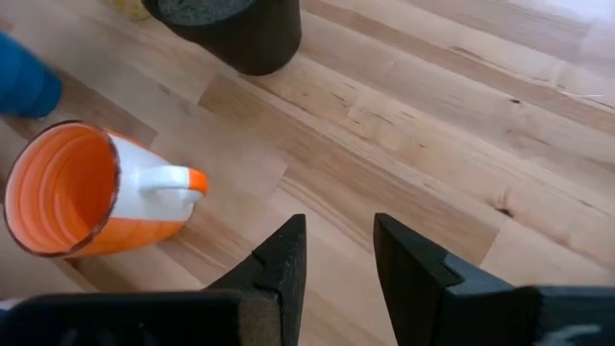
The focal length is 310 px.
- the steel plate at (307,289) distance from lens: Not in view.
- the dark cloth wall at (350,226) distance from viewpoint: Can't see any dark cloth wall.
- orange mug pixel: (66,192)
